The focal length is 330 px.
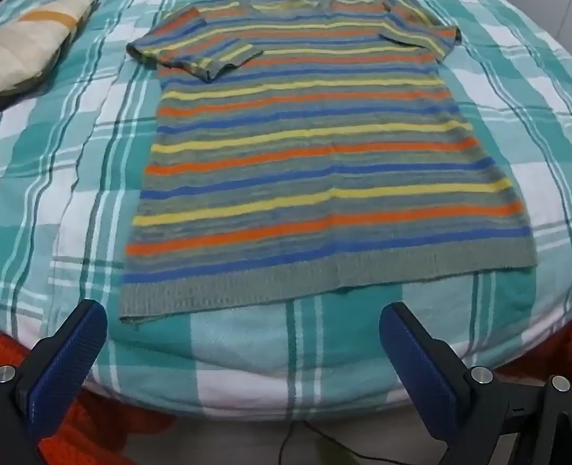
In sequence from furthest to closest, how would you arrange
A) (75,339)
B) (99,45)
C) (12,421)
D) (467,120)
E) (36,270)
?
(99,45) > (467,120) > (36,270) > (75,339) > (12,421)

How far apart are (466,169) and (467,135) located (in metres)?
0.052

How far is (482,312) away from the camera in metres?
0.268

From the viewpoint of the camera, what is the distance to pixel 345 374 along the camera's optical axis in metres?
0.263

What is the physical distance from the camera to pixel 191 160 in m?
0.302

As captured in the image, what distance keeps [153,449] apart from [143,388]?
2.121 feet

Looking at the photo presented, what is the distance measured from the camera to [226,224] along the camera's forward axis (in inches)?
10.75

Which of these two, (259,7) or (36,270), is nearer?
(36,270)

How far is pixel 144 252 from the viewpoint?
0.257m

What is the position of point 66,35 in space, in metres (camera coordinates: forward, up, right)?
(0.402, 0.342, -0.370)

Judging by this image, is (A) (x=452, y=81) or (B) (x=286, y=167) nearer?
(B) (x=286, y=167)

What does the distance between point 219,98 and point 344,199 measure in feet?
0.605

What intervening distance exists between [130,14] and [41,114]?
28.0 centimetres

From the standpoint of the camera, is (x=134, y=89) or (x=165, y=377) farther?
(x=134, y=89)

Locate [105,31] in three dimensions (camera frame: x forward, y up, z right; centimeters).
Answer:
(43.3, 35.0, -30.6)

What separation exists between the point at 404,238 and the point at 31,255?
34.5 cm

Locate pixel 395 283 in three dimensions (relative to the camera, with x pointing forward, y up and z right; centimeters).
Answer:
(26.3, -4.3, 9.2)

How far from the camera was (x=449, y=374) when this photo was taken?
0.072 m

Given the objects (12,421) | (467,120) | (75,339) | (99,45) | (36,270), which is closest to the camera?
(12,421)

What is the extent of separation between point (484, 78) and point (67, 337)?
546 mm

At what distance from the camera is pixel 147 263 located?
0.253 meters

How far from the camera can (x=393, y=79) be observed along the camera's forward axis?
36.9 centimetres

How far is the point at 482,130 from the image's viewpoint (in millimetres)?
337
